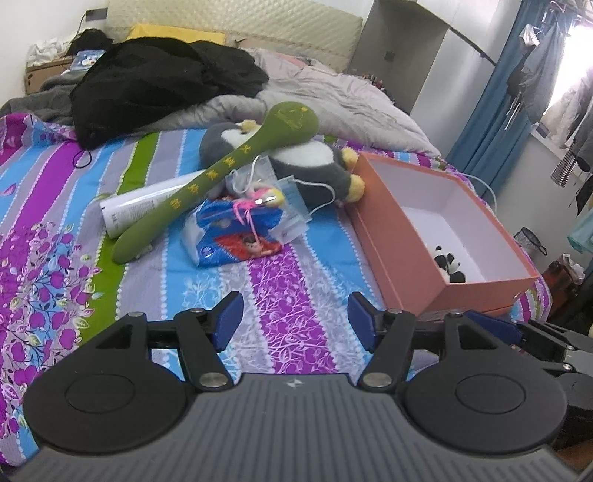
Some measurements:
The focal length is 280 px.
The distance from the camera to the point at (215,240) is 38.8 centimeters.
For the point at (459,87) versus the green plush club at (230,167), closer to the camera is the green plush club at (230,167).
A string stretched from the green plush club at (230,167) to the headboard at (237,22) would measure 166.1 centimeters.
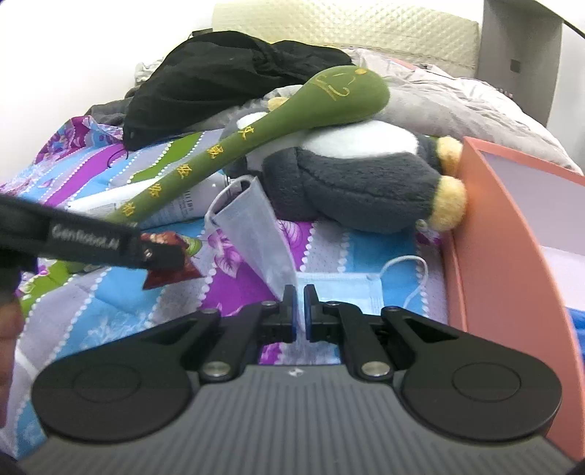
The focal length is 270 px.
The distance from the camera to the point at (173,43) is 150.7 centimeters.
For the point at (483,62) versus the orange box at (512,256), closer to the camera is the orange box at (512,256).
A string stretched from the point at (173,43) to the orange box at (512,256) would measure 219.9 centimeters.
